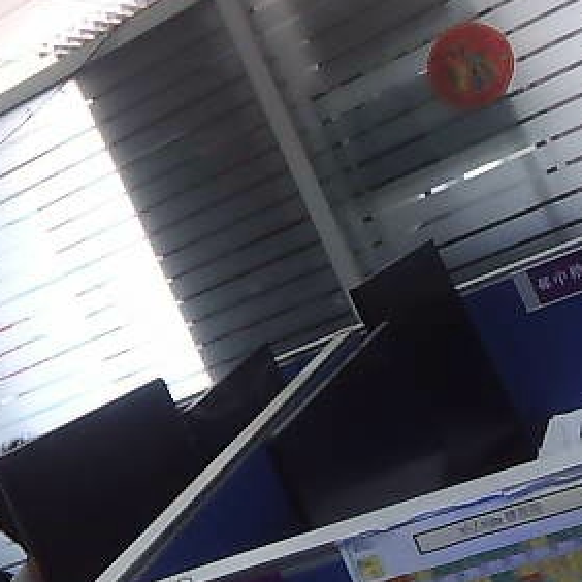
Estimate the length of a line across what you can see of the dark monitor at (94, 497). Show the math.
Actual span ≈ 26.9 cm
Edges: (21, 534), (192, 448)
Span in pixels = √((192 - 21)² + (534 - 448)²) = 191 px
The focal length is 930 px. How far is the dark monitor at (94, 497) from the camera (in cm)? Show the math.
Distance from the camera = focal length · actual span / span in pixels = 930 · 26.9 / 191 = 131.0 cm
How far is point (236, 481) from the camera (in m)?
1.141
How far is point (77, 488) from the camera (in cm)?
131.7
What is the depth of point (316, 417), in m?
1.239
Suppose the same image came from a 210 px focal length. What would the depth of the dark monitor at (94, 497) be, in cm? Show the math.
Distance from the camera = focal length · actual span / span in pixels = 210 · 26.9 / 191 = 29.6 cm
